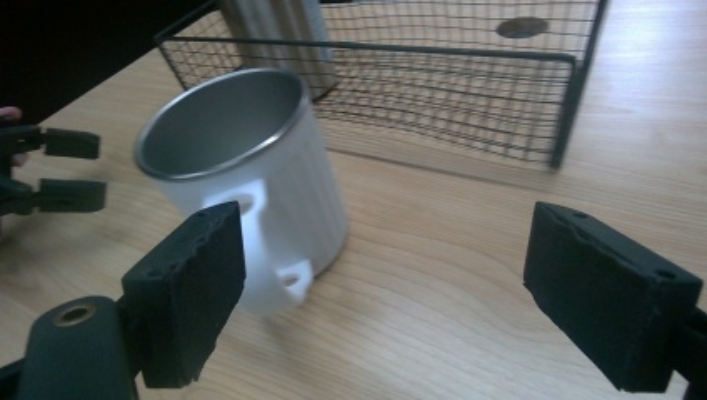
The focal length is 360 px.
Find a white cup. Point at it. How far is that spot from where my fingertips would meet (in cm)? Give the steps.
Where the fingertips would meet: at (381, 220), depth ~ 11.2 cm
White cup: at (250, 182), depth ~ 14.9 cm
Ahead = object depth - fingertip depth = 14.9 - 11.2 = 3.7 cm
Right of the fingertips ~ -5.1 cm
Down from the fingertips ~ -1.4 cm
Total distance = sqrt(ahead**2 + right**2 + down**2) = sqrt(3.7**2 + (-5.1)**2 + (-1.4)**2) = 6.5 cm
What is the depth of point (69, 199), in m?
0.258
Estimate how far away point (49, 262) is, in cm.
28.6
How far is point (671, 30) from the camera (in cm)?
30.9
